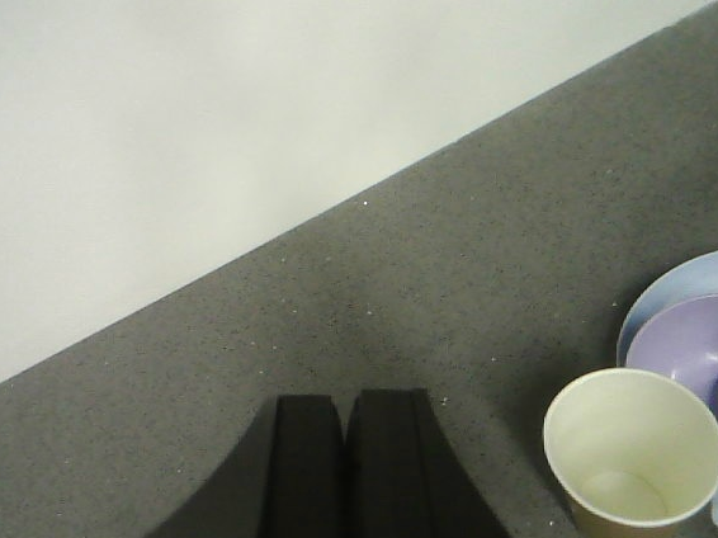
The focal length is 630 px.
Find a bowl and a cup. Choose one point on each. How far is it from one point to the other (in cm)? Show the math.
Bowl: pixel (702, 338), depth: about 46.9 cm
Cup: pixel (633, 443), depth: about 40.0 cm
Gap in the image plane: about 10.2 cm
Depth gap = 46.9 - 40.0 = 6.9 cm
Straight-line distance = sqrt(gap in the image plane^2 + depth gap^2) = sqrt(10.2^2 + 6.9^2) = 12.3 cm
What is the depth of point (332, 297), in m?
0.624
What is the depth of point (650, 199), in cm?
58.5
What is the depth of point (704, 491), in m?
0.325
